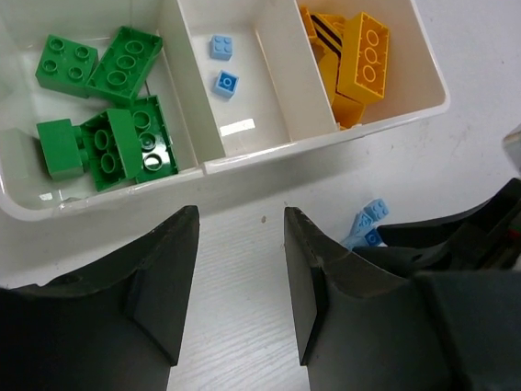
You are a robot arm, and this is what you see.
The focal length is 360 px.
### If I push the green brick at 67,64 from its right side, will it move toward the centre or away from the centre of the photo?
away from the centre

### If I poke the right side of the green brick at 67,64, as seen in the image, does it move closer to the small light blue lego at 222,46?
no

